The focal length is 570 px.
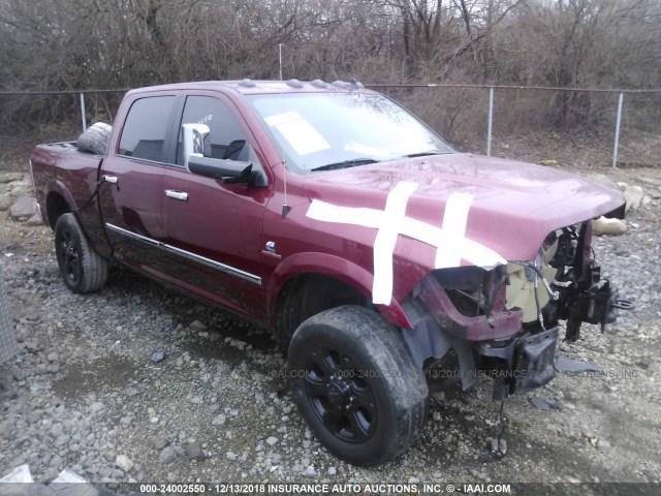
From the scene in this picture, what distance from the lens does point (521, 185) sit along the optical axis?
2795mm

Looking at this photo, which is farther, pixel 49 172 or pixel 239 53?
pixel 239 53

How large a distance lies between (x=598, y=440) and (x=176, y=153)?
10.4 feet

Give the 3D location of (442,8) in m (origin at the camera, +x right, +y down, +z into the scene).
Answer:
(2.79, -5.95, 14.08)

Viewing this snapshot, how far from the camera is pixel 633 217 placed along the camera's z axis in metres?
7.80

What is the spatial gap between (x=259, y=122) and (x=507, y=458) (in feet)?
7.60

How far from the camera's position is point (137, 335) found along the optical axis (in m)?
4.45

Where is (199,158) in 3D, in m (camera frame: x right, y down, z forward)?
(-0.74, -0.50, 3.20)

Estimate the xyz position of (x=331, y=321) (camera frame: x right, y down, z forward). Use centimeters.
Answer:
(0, 36, 279)

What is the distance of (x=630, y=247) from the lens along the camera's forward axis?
651 cm

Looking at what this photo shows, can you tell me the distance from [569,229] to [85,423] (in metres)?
3.00

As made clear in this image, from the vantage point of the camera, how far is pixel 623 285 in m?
5.25

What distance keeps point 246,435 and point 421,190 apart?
5.49 ft

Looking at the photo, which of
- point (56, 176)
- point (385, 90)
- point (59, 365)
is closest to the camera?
point (59, 365)

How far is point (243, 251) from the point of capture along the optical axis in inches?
132

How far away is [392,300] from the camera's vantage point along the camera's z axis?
2559mm

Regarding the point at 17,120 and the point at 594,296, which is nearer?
the point at 594,296

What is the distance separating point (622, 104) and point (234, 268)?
1114cm

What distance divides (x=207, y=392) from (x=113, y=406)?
0.57 metres

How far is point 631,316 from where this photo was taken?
4.57 metres

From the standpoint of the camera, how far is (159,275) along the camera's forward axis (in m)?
4.27

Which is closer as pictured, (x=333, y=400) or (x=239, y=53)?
(x=333, y=400)

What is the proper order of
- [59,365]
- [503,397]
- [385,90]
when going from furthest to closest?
[385,90]
[59,365]
[503,397]
